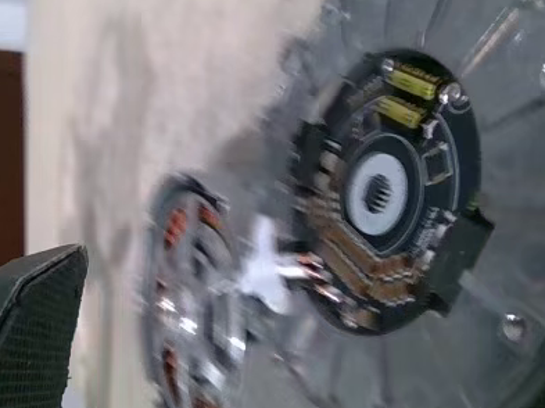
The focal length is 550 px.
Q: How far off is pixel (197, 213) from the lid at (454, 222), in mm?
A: 90 millimetres
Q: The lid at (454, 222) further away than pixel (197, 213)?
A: No
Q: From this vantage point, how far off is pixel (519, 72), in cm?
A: 7.4 centimetres
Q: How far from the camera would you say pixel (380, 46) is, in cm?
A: 10.1 centimetres
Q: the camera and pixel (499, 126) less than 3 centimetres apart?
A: No
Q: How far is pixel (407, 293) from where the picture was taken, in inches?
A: 3.6 inches
